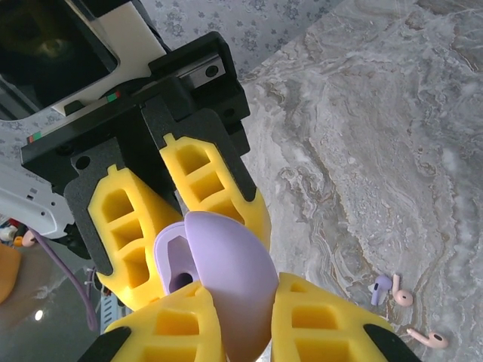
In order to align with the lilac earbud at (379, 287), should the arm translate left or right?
Right
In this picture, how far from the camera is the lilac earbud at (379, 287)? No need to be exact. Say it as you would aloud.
Thirty-one centimetres
